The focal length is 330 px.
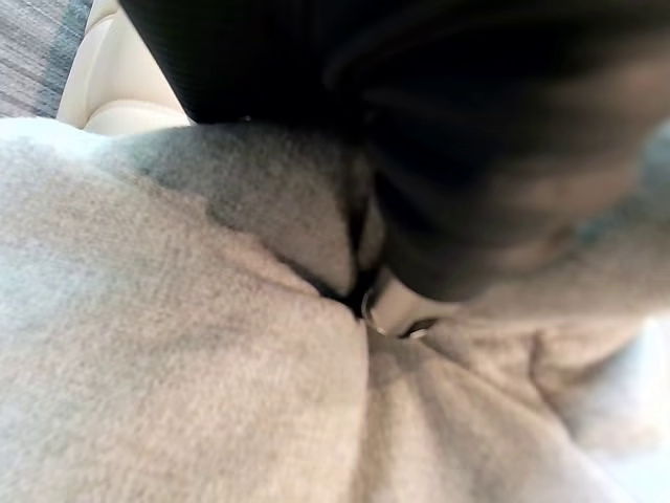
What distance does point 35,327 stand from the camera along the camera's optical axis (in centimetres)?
6.3

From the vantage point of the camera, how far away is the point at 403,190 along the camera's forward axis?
0.061 meters

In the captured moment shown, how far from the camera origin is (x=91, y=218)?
0.064 meters

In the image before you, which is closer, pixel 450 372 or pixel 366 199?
pixel 366 199

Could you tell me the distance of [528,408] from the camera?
9.6 cm

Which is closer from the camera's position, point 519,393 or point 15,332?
point 15,332

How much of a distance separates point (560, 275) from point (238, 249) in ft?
0.235

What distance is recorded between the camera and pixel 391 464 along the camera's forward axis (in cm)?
8.2

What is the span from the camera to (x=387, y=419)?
0.282ft

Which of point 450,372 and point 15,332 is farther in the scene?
point 450,372

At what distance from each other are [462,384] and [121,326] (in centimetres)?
8.7

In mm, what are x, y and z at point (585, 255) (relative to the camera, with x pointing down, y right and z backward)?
(-3, 53, -72)

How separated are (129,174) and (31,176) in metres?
0.018

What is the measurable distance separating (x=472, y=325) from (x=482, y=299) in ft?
0.042

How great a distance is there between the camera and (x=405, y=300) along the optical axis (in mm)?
82

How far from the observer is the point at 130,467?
0.059m

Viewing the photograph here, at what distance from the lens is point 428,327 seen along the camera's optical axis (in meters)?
0.096

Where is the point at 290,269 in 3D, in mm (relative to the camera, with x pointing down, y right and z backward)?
(0, -12, -75)

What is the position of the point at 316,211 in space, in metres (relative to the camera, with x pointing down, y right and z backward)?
(-0.013, -0.006, -0.072)

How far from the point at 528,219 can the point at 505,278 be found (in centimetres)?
2.3

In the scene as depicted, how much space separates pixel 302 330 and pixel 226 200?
32 mm
